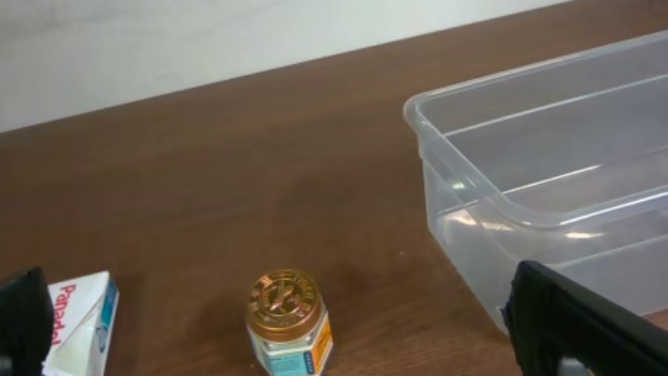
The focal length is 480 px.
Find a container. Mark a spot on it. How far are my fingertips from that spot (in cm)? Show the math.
Where the fingertips would meet: at (280, 289), depth ≈ 9.5 cm
Container: at (288, 312), depth ≈ 23.6 cm
Ahead = object depth − fingertip depth = 23.6 − 9.5 = 14.1 cm
Right of the fingertips ≈ 0.2 cm
Down from the fingertips ≈ 6.2 cm
Total distance = √(ahead² + right² + down²) = √(14.1² + 0.2² + 6.2²) = 15.4 cm
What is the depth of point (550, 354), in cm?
8.2
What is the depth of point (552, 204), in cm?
33.2
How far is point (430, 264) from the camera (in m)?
0.309
